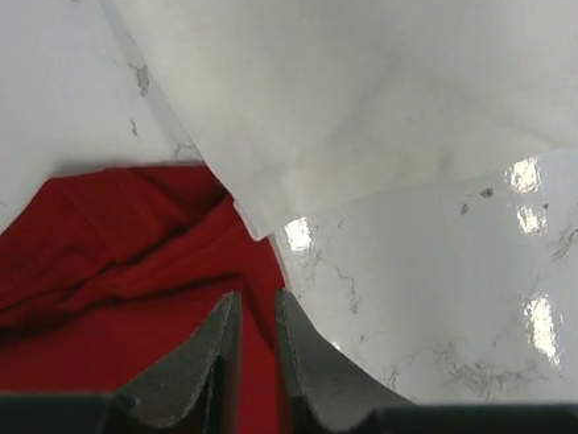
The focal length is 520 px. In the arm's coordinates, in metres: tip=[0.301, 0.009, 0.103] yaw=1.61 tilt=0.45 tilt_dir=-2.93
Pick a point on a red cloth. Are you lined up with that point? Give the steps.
Red cloth: at (116, 261)
Where the gripper would land: (274, 191)
Error right in the picture ≈ -0.073 m
Error up in the picture ≈ -0.032 m
Picture right, in the arm's axes = (cos(yaw), sin(yaw)) = (cos(1.61), sin(1.61)) = (-0.039, 0.999)
Picture up, in the arm's axes = (-sin(yaw), cos(yaw)) = (-0.999, -0.039)
Move = error right × picture right + error up × picture up = -0.073 × (-0.039, 0.999) + (-0.032) × (-0.999, -0.039) = (0.035, -0.072) m
Goal = tip + move = (0.301, 0.009) + (0.035, -0.072) = (0.336, -0.063) m
Distance to move = √(0.035² + (-0.072)²) = 0.080 m
Lined up (within 0.02 m)? 0.080 ≥ 0.02, so no
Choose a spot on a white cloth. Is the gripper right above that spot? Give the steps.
White cloth: at (337, 61)
Where the gripper would land: (274, 191)
Error right in the picture ≈ 0.025 m
Error up in the picture ≈ 0.057 m
Picture right, in the arm's axes = (cos(yaw), sin(yaw)) = (cos(1.61), sin(1.61)) = (-0.039, 0.999)
Picture up, in the arm's axes = (-sin(yaw), cos(yaw)) = (-0.999, -0.039)
Move = error right × picture right + error up × picture up = 0.025 × (-0.039, 0.999) + 0.057 × (-0.999, -0.039) = (-0.058, 0.023) m
Goal = tip + move = (0.301, 0.009) + (-0.058, 0.023) = (0.243, 0.032) m
Distance to move = √((-0.058)² + 0.023²) = 0.062 m
Lined up (within 0.02 m)? 0.062 ≥ 0.02, so no
